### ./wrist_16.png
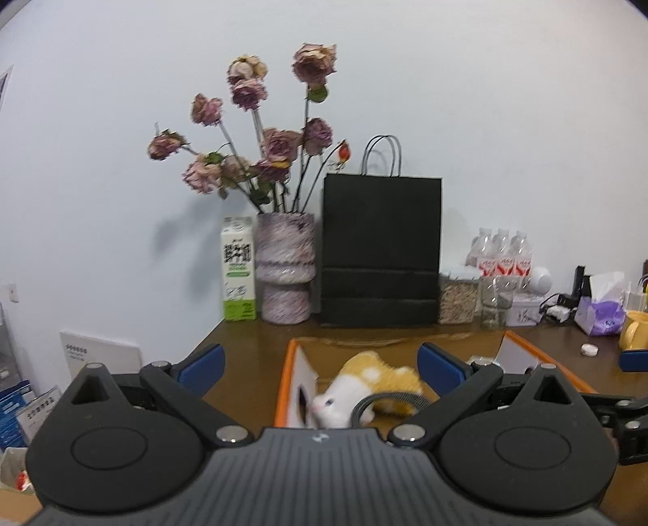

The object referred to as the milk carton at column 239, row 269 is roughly 24 centimetres long.
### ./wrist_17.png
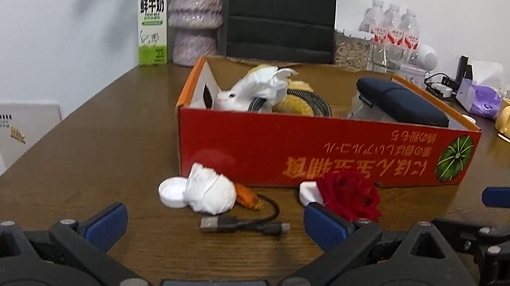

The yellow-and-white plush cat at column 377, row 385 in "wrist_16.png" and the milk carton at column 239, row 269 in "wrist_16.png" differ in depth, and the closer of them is the yellow-and-white plush cat.
